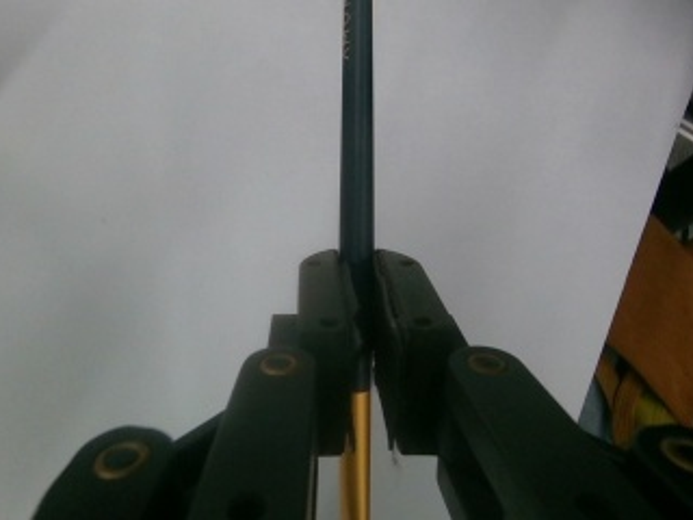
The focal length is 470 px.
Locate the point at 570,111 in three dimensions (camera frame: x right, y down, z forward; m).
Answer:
(0.121, -0.081, 0.264)

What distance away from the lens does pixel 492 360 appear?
64 millimetres

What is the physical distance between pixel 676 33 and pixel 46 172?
35.7 centimetres

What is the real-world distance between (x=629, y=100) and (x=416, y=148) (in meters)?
0.14

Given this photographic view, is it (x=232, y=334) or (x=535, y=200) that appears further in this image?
(x=535, y=200)

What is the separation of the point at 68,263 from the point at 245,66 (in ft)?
0.40

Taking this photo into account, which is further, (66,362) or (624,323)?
(624,323)

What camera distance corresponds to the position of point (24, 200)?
0.593 ft

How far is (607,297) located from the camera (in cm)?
24.1

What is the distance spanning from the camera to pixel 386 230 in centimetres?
22.0

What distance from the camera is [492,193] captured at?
240 millimetres

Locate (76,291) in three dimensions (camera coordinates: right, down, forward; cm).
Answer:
(-10.8, 1.3, 17.9)

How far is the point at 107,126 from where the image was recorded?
0.644 ft

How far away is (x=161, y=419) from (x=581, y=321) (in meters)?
0.20

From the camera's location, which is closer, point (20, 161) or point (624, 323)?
point (20, 161)

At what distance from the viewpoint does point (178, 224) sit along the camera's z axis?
0.20 m

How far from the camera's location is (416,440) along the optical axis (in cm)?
7.2
